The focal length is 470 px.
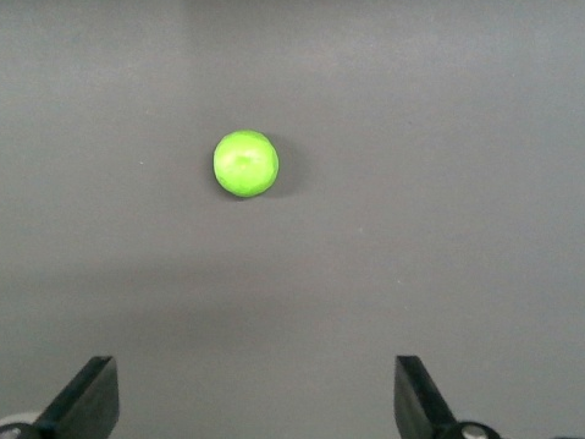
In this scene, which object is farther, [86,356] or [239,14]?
[86,356]

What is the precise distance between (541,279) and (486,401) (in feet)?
0.62

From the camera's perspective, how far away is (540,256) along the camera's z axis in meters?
0.62

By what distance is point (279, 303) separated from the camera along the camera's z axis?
2.094 ft

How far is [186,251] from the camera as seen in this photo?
622 mm

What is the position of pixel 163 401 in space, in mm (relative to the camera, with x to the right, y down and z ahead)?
(-184, 258, 671)

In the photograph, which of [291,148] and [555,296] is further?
[555,296]

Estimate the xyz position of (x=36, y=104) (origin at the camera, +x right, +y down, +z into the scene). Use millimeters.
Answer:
(-324, -145, 580)

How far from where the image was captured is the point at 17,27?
1.836ft

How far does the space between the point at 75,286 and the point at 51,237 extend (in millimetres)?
73

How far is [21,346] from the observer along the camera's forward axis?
0.65 meters

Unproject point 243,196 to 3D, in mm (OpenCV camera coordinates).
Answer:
(-58, -28, 561)

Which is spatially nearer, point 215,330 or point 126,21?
point 126,21

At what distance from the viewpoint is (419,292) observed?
0.64 metres

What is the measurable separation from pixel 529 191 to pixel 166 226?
1.534ft

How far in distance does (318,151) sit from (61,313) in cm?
41.4

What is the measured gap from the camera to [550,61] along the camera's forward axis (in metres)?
0.57

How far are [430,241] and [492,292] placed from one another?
11.2 centimetres

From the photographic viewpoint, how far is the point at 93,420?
13.2 centimetres

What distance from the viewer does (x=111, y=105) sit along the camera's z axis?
1.905 ft

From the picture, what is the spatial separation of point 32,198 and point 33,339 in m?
0.20
